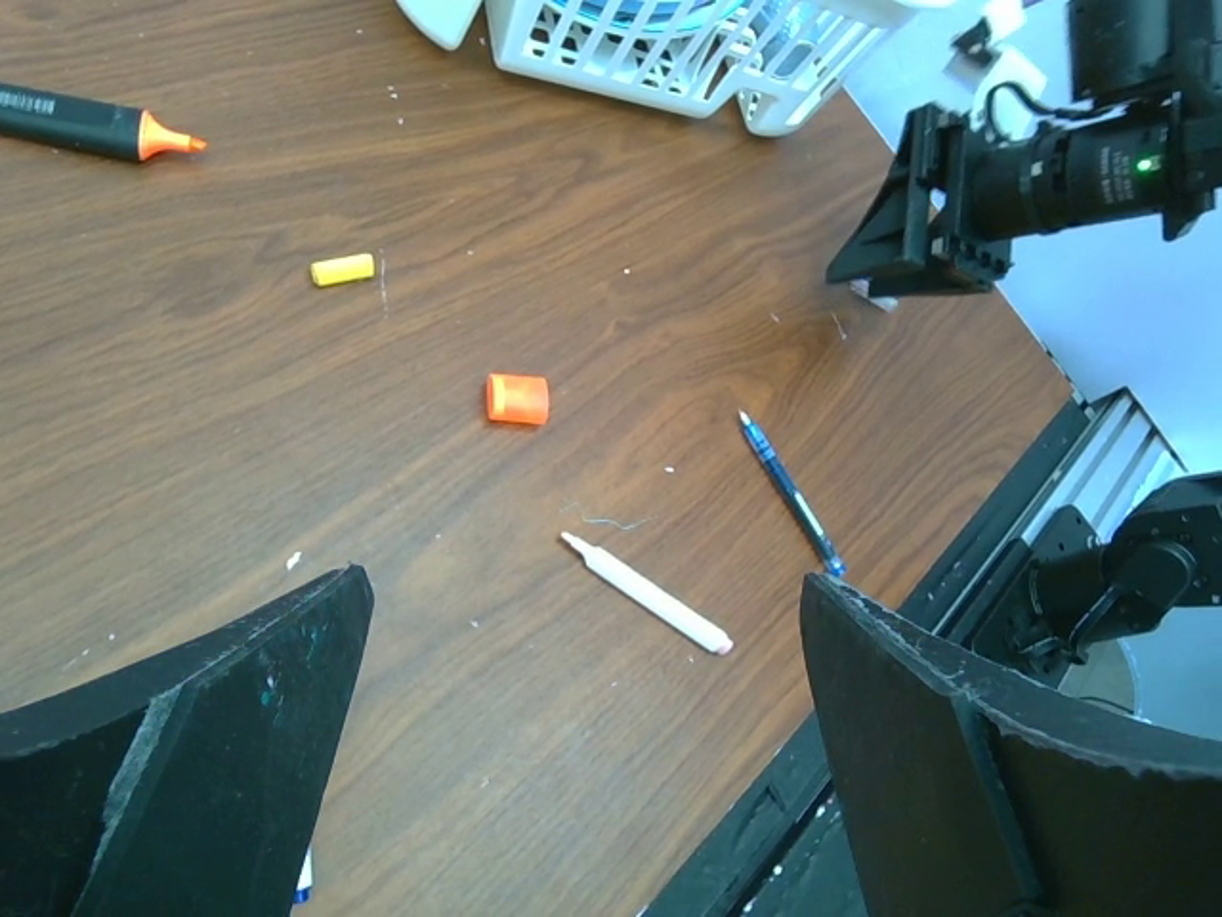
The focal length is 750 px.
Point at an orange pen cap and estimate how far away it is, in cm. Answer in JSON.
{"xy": [520, 400], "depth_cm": 40.2}
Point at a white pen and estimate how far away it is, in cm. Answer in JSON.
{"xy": [697, 629], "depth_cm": 40.8}
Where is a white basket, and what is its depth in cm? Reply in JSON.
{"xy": [690, 56], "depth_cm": 51.2}
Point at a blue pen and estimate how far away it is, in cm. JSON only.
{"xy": [760, 447], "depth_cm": 47.9}
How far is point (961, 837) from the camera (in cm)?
8.0
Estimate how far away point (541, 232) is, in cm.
47.1
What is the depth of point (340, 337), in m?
0.385
